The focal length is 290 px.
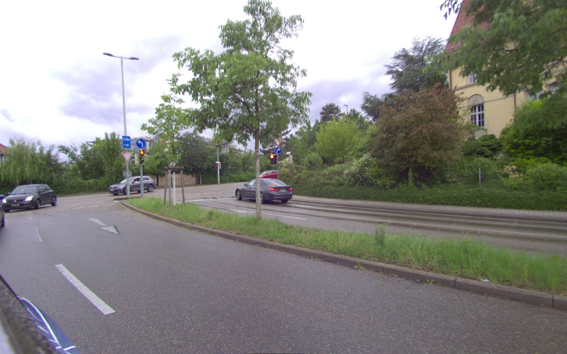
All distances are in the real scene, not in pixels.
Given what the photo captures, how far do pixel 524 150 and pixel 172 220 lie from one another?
16.6 meters

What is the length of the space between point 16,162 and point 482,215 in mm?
47152

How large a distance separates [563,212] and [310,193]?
1249 cm

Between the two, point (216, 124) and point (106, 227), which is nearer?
point (216, 124)

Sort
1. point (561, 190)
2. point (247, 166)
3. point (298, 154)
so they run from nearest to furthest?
point (561, 190)
point (247, 166)
point (298, 154)

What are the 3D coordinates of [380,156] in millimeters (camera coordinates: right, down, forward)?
(5799, -1066, 16786)

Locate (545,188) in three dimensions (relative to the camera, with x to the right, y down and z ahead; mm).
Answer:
(10784, 515, 11927)

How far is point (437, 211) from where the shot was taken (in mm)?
12339

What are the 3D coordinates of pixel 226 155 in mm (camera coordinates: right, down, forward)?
(-8643, -3286, 48397)

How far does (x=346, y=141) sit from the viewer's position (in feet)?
82.9

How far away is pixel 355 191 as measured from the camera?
57.3ft

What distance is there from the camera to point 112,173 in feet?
132

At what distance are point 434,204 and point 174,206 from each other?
39.3ft

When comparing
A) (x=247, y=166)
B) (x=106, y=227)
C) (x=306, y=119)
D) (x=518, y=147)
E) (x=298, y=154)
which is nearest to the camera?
(x=306, y=119)

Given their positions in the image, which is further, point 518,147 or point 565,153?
point 518,147

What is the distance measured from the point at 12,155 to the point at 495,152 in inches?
1884

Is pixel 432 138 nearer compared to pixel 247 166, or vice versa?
pixel 432 138

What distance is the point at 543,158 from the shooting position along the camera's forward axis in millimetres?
13695

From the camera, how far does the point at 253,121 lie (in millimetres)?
8588

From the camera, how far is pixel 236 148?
53735 mm

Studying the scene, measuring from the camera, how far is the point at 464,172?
1558cm

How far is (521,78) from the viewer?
13.8 ft

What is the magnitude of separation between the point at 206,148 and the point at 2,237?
40.1 metres
